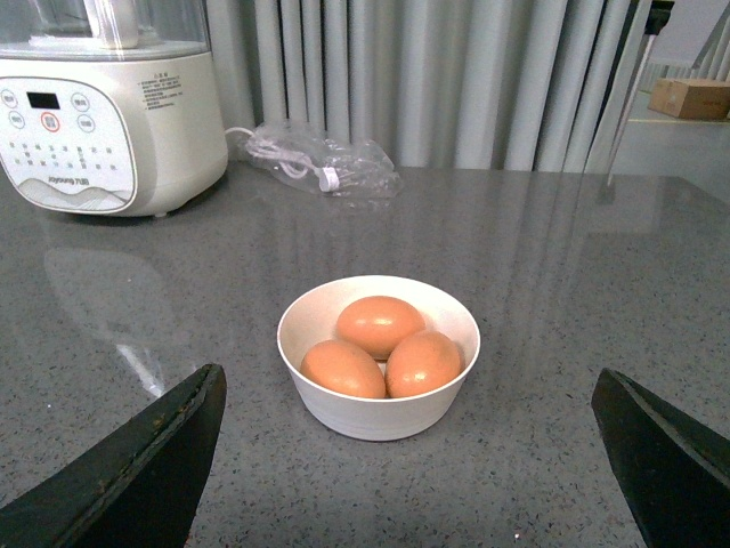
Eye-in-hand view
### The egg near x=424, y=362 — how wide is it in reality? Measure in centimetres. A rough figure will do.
5

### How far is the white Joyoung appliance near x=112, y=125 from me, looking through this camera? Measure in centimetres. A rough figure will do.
43

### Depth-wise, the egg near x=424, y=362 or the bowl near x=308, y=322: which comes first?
egg

